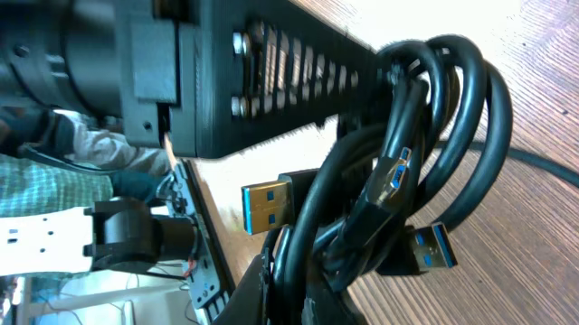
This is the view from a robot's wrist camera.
| the surface at (x=355, y=176) depth value (inches) | 4.1 |
| the surface at (x=380, y=202) / the surface at (x=86, y=223) distance (inches) | 13.8 |
| the surface at (x=61, y=236) vs the surface at (x=374, y=67) depth delta (inches) | 7.6 |
| the surface at (x=86, y=223) distance from lens (inches) | 12.8 |
| Euclidean distance the surface at (x=61, y=236) to the surface at (x=374, y=67) (inches) | 14.1 |
| the surface at (x=466, y=106) depth estimate (inches) | 3.6 |
| range to the surface at (x=380, y=202) (inches) | 3.5 |
| range the surface at (x=291, y=31) to the surface at (x=355, y=176) (inches) | 2.2 |
